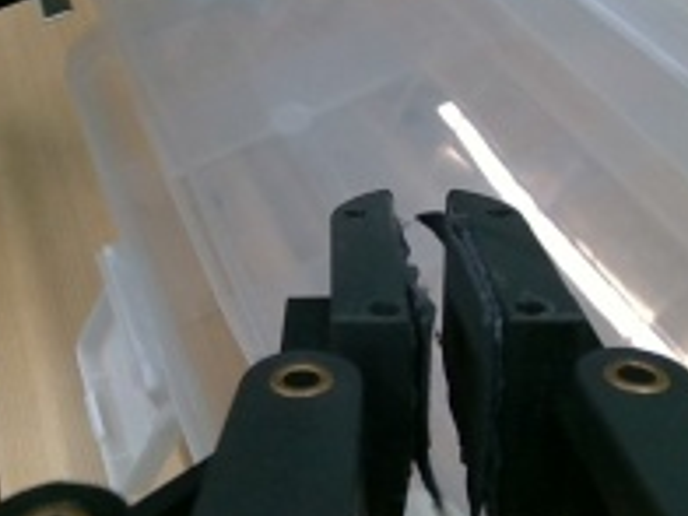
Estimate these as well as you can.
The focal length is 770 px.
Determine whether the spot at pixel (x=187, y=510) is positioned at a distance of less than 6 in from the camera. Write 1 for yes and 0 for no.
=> 1
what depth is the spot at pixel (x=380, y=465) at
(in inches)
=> 3.1 in
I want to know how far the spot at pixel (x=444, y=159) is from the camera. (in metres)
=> 0.339 m
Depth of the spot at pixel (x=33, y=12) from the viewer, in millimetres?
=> 547 mm
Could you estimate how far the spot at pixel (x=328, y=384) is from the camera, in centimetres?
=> 7.0 cm
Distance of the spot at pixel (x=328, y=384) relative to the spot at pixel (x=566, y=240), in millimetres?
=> 257 mm
